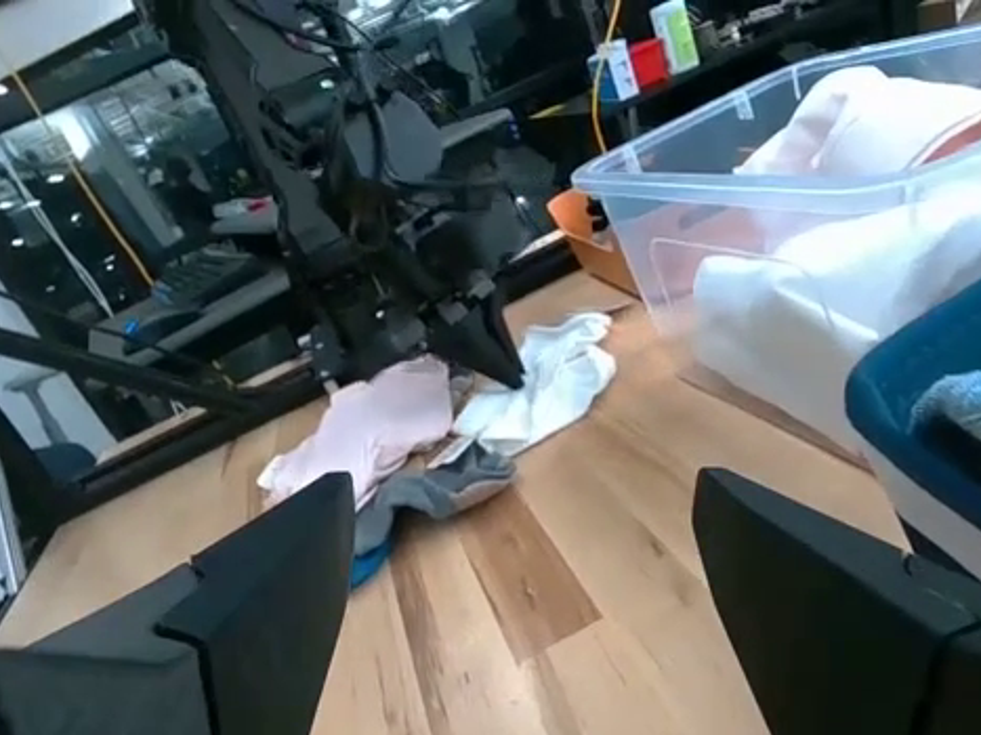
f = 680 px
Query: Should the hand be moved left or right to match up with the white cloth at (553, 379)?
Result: right
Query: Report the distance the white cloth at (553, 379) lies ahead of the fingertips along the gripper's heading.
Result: 37.8 cm
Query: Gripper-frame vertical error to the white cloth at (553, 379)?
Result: down 12.4 cm
